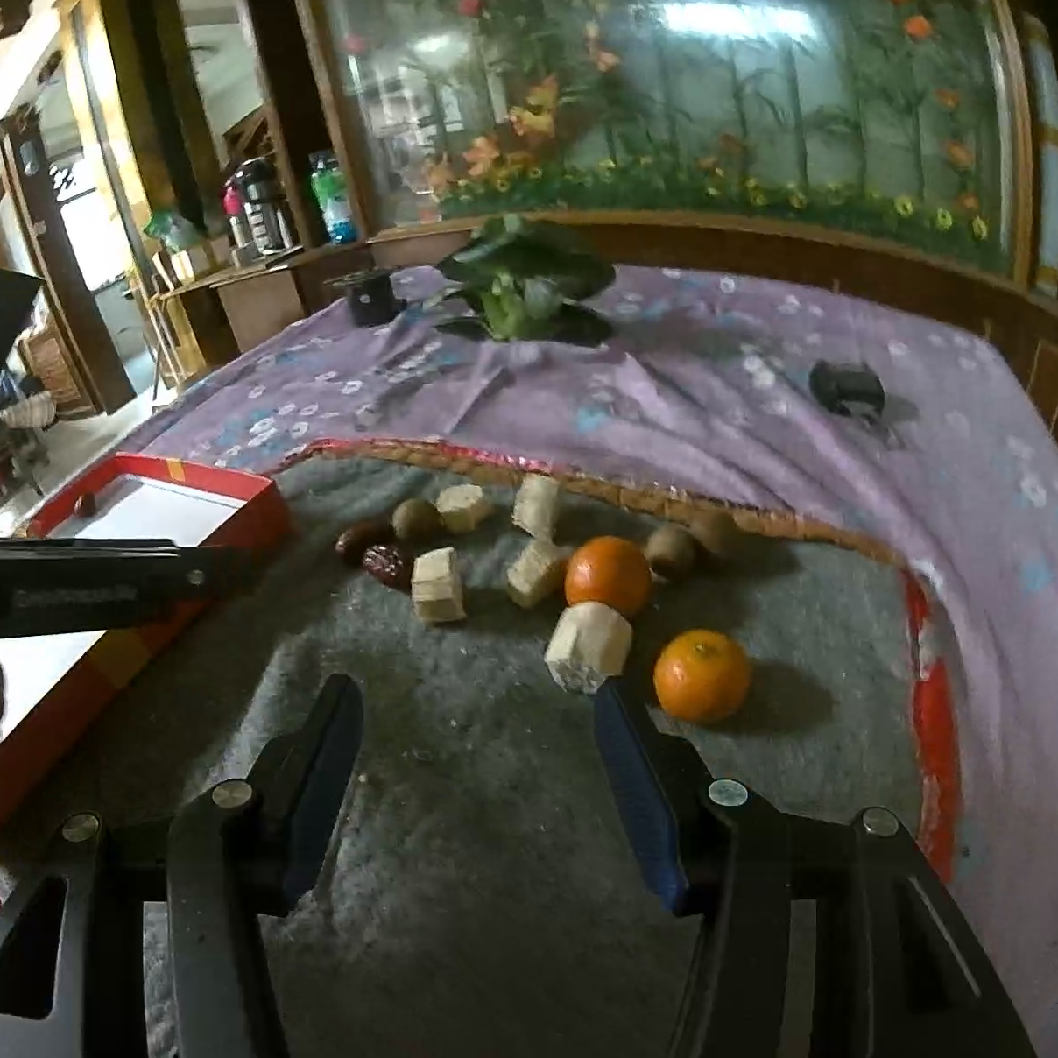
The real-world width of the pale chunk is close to 28 millimeters.
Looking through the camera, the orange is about 161 millimeters away.
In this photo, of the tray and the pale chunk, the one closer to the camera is the pale chunk.
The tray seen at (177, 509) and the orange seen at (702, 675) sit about 350 millimeters from each other.
